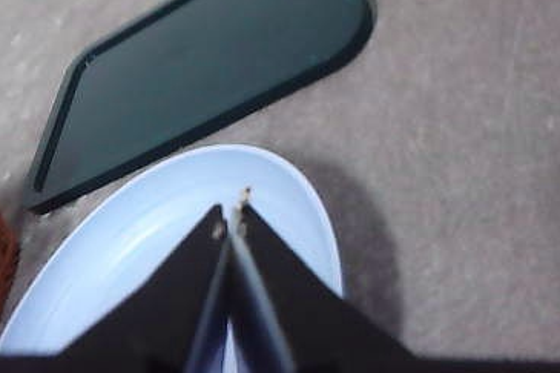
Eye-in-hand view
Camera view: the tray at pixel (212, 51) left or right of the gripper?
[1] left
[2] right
1
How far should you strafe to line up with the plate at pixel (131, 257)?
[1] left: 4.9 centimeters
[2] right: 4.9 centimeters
1
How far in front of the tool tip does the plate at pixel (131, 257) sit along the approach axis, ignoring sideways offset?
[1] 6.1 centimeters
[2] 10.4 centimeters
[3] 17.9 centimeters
3
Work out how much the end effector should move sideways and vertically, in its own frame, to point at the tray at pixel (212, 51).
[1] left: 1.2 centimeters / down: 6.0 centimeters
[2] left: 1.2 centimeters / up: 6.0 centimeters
1
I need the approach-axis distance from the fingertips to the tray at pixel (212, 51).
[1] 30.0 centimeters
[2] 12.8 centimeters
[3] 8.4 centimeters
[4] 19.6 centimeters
1
